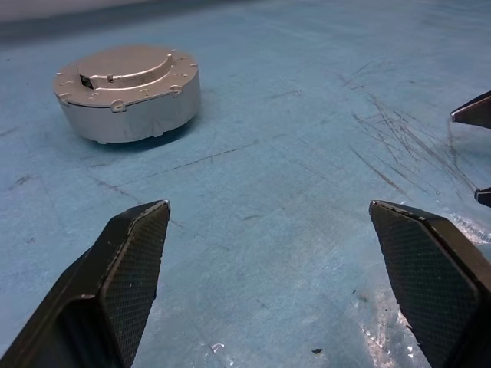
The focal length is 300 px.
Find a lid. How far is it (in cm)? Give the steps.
Position in the image: (123, 67)
Endpoints: (61, 106), (198, 79)
Span in pixels = √((198 − 61)² + (106 − 79)²) = 140 px
True span ≈ 8.9 cm
Depth = focal length × true span / span in pixels = 300 × 8.9 / 140 = 19.1 cm
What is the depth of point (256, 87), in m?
0.265
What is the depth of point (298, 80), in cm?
27.1
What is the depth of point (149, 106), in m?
0.188
